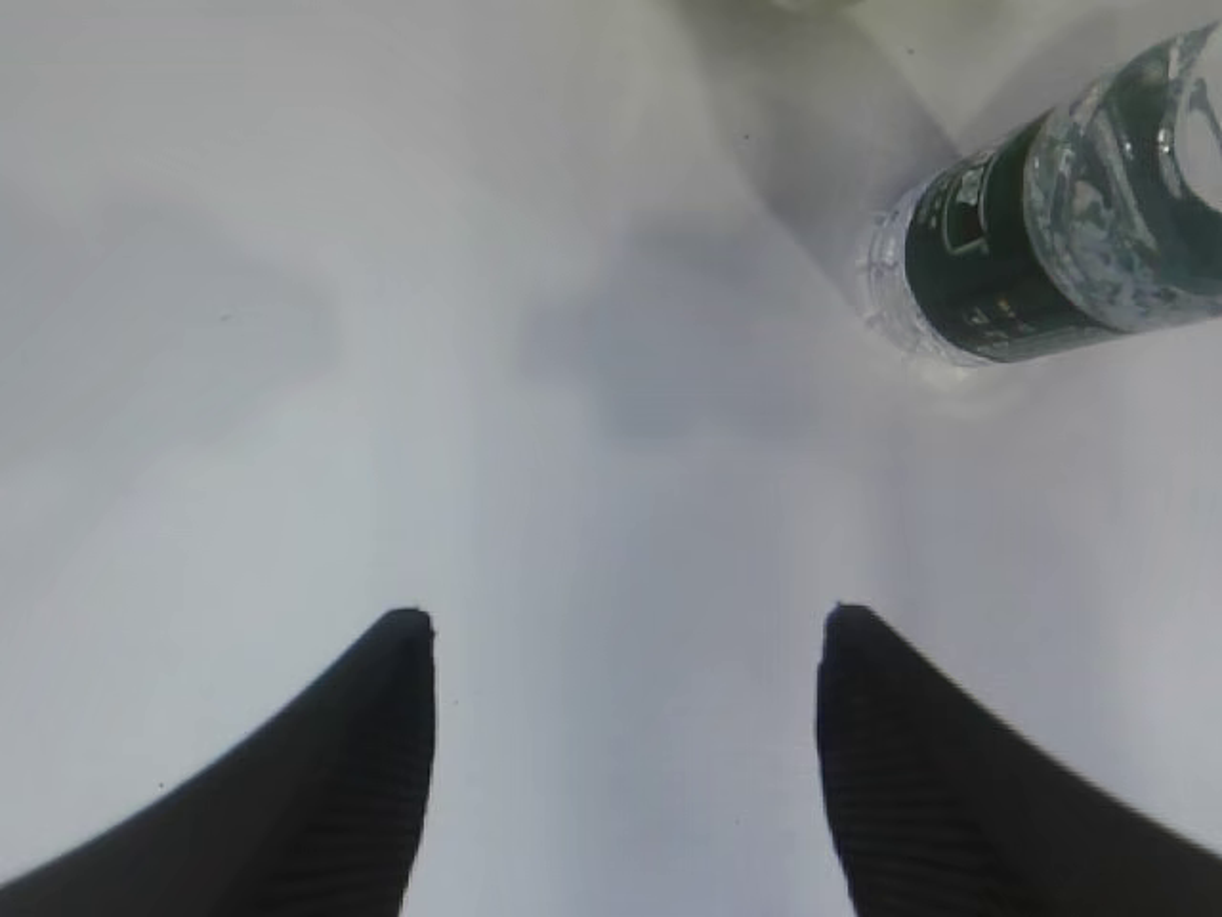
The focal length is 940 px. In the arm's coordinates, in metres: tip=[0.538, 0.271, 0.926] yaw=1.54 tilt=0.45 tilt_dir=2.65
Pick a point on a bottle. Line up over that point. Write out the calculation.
Bottle: pixel (1066, 237)
Where the gripper would land: (514, 561)
Error right in the picture ~ 0.102 m
Error up in the picture ~ 0.074 m
Picture right, in the arm's axes = (cos(yaw), sin(yaw)) = (cos(1.54), sin(1.54)) = (0.031, 1.000)
Picture up, in the arm's axes = (-sin(yaw), cos(yaw)) = (-1.000, 0.031)
Move = error right * picture right + error up * picture up = 0.102 * (0.031, 1.000) + 0.074 * (-1.000, 0.031) = (-0.071, 0.104) m
Goal = tip + move = (0.538, 0.271) + (-0.071, 0.104) = (0.467, 0.375) m
Distance to move = sqrt((-0.071)**2 + 0.104**2) = 0.126 m
Lined up before moving (within 0.02 m)? 0.126 >= 0.02, so no
